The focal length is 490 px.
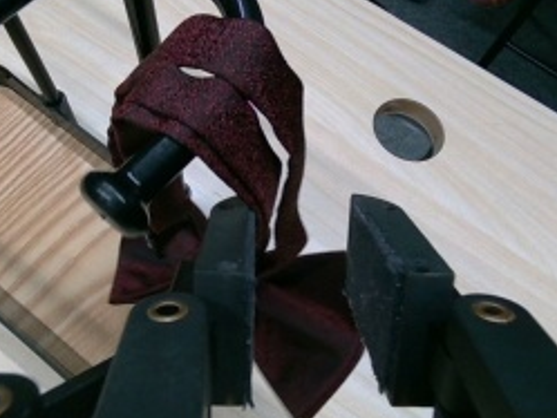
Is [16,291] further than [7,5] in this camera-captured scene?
Yes

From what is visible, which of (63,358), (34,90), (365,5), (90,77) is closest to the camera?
(63,358)

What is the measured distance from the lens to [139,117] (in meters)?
0.086

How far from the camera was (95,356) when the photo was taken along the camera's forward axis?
23.5cm

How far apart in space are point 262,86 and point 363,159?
0.227 meters

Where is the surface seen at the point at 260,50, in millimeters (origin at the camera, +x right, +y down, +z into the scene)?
(-4, -31, 94)

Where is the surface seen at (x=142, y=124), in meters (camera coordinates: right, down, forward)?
(-0.024, -0.015, 0.086)

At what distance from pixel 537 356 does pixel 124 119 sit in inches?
2.95

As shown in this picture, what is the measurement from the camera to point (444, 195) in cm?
31.2

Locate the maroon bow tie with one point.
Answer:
(296, 329)

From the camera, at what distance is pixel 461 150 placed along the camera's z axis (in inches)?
12.93

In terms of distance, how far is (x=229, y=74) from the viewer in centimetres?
9.1

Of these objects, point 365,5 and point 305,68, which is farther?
point 365,5

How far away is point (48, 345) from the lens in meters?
0.232

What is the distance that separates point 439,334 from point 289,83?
0.186 ft

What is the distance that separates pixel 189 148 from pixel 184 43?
0.076 feet

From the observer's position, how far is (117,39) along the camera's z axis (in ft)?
1.061

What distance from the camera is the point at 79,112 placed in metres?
0.297
